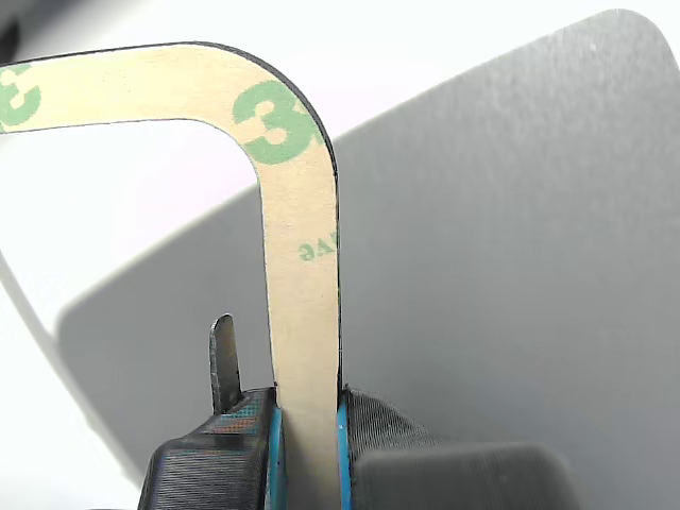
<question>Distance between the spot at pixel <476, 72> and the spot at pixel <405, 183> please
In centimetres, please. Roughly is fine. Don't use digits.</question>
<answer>four centimetres</answer>
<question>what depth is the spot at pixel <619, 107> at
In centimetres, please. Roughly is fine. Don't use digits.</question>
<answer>twenty-one centimetres</answer>
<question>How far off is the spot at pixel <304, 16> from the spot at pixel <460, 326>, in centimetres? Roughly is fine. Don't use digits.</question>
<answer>eleven centimetres</answer>
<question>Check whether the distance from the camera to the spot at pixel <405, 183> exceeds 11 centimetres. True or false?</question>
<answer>true</answer>
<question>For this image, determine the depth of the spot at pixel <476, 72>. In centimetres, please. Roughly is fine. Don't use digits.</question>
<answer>twenty-two centimetres</answer>
